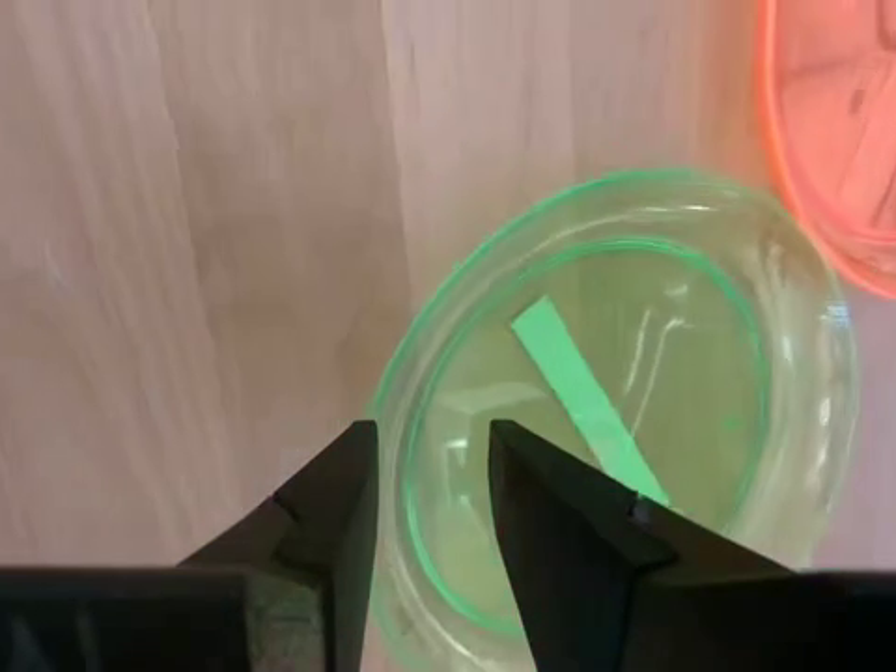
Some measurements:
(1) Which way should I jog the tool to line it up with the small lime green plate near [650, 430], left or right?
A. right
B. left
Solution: A. right
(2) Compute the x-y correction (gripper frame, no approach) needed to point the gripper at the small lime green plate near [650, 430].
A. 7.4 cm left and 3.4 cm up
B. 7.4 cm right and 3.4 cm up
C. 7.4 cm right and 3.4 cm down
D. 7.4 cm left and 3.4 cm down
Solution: C. 7.4 cm right and 3.4 cm down
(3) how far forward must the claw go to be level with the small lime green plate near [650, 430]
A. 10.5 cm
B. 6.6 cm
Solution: B. 6.6 cm
